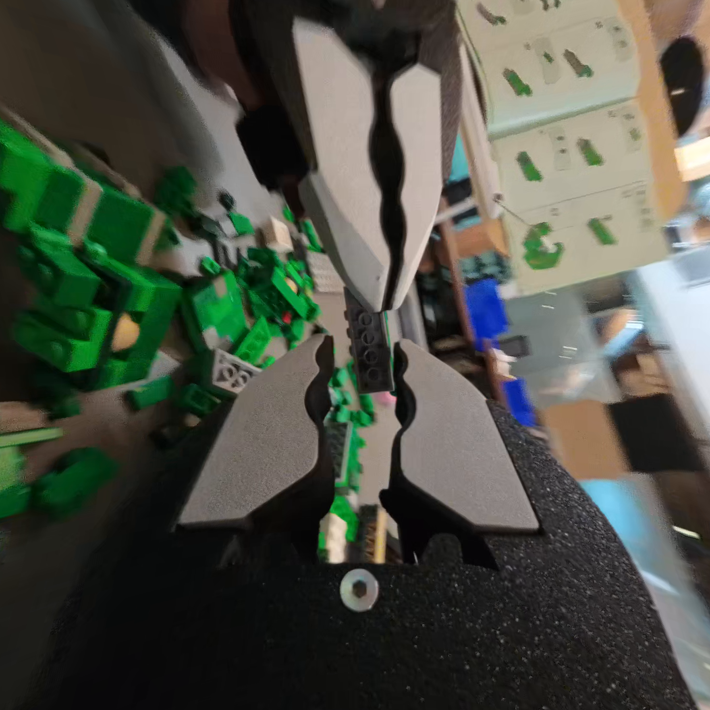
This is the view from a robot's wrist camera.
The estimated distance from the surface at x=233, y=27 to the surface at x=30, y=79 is 7.1 cm.
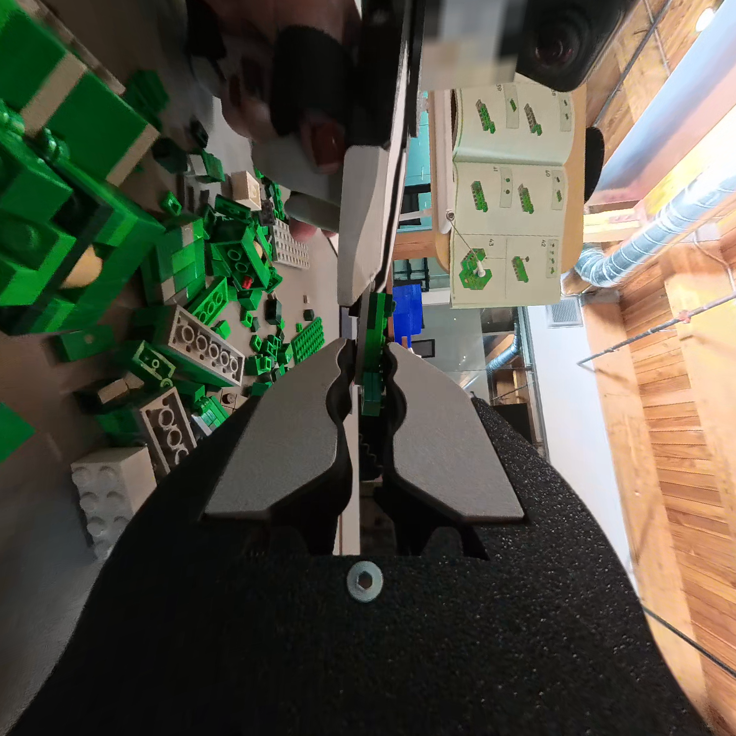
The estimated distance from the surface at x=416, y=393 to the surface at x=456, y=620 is 5.9 cm.
